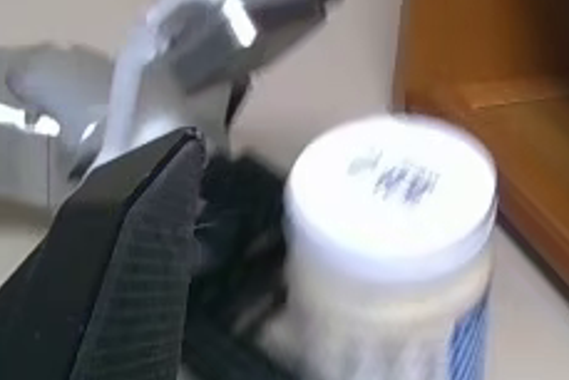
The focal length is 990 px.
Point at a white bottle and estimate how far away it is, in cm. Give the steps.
Position in the image: (388, 192)
Edges: (289, 290), (488, 290)
Apparent size = 488 - 289 = 199 px
Physical size ≈ 5.7 cm
Distance from the camera = focal length * physical size / apparent size = 990 * 5.7 / 199 = 28.4 cm
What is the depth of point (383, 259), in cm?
25.8
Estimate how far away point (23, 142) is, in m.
0.334
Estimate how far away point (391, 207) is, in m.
0.272
